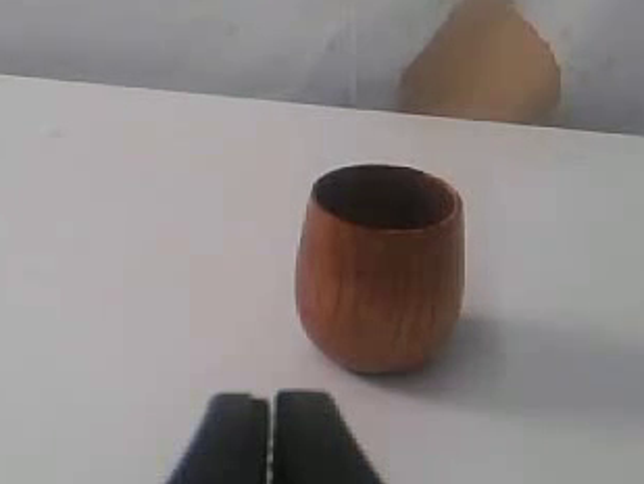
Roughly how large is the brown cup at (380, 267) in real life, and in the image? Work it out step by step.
True size ≈ 9.7 cm
Endpoints: (380, 165), (380, 372)
Apparent size = 372 - 165 = 207 px
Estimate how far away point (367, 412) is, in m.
0.44
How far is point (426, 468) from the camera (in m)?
0.41
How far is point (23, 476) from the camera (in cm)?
39.7
